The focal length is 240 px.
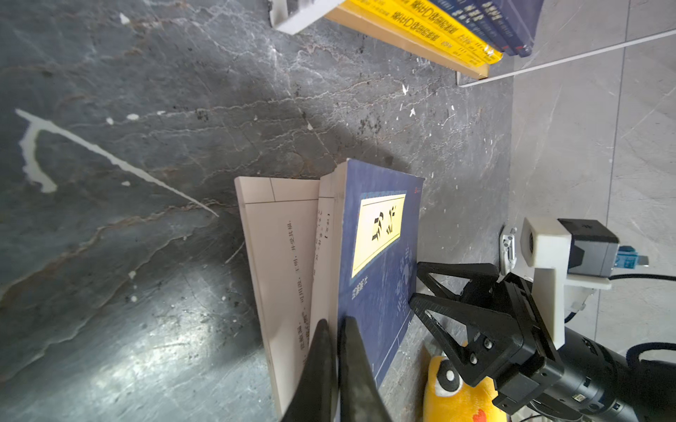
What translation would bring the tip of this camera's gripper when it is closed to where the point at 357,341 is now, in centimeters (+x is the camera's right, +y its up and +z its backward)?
(0.7, 0.7, 1.6)

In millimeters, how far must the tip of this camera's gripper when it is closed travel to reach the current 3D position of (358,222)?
44

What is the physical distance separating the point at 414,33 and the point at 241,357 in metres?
0.221

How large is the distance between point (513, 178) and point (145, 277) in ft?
2.591

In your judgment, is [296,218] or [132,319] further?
[296,218]

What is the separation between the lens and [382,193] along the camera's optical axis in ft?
0.420

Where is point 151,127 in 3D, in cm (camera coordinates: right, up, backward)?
(-7.8, 2.9, -10.0)

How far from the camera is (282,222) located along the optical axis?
129 millimetres

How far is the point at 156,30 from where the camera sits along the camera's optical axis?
9.8cm

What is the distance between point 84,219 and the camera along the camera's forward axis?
87mm

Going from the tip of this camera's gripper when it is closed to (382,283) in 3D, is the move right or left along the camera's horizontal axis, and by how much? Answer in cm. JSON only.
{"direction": "right", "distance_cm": 2.7}

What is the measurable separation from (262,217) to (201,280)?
0.040 m

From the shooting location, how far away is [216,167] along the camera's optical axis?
0.387ft

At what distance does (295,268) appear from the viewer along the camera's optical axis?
0.134 metres

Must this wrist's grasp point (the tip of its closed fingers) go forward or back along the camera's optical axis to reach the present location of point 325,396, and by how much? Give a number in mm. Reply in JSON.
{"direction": "back", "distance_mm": 34}

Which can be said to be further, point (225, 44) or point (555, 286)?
point (555, 286)

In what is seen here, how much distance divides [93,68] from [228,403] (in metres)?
0.156

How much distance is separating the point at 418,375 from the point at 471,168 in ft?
0.968

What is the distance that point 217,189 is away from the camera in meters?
0.119

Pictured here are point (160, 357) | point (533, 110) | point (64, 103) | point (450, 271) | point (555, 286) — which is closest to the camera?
point (64, 103)

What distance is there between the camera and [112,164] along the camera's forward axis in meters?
0.092

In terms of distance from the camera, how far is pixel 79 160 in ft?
0.282

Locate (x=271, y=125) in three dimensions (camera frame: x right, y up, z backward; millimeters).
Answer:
(-39, 41, -137)

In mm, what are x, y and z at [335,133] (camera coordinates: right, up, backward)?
(-1, 46, -172)

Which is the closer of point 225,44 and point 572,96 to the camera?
point 225,44

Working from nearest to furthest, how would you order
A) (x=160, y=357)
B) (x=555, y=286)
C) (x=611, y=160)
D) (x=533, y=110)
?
(x=160, y=357) → (x=555, y=286) → (x=611, y=160) → (x=533, y=110)

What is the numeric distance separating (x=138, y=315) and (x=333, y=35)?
0.608 ft
